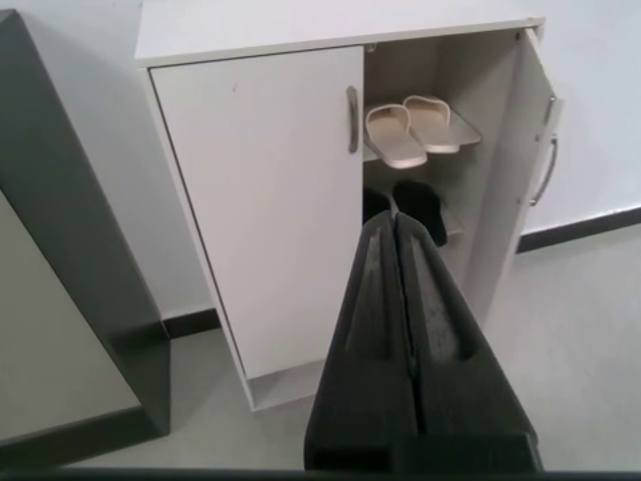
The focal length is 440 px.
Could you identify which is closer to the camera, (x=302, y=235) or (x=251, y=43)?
(x=251, y=43)

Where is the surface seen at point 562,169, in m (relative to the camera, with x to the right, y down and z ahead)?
(0.710, -0.210, 1.242)

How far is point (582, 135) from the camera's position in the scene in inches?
46.28

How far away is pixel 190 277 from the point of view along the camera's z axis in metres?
1.16

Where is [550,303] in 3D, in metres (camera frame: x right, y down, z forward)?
(0.670, 0.185, 1.231)

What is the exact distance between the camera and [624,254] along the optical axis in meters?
1.35

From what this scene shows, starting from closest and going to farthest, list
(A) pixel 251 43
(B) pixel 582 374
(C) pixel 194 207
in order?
1. (A) pixel 251 43
2. (C) pixel 194 207
3. (B) pixel 582 374

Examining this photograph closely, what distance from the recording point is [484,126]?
0.79 m

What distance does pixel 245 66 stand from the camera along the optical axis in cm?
55.0

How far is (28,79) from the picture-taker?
2.341 ft

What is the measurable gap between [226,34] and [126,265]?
630mm

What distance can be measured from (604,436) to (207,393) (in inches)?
38.27

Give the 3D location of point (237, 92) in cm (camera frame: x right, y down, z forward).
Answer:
(-10.5, -18.6, 56.8)

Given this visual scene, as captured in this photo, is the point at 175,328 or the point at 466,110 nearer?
the point at 466,110

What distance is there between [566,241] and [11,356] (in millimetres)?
1488

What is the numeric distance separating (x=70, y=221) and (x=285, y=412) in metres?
0.64

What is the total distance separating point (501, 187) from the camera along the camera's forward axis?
2.550ft

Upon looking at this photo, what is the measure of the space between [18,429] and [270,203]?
2.279ft

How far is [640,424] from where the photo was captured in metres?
1.00

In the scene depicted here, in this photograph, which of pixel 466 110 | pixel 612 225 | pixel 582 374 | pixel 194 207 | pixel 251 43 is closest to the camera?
pixel 251 43

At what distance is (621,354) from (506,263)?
0.61 metres

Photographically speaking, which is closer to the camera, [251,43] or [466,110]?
[251,43]

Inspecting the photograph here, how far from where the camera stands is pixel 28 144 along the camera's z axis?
669 mm
